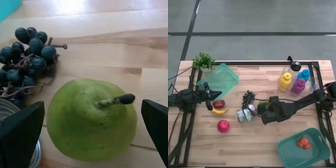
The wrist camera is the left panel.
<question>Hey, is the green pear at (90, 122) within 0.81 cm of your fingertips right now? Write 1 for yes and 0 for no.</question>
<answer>0</answer>
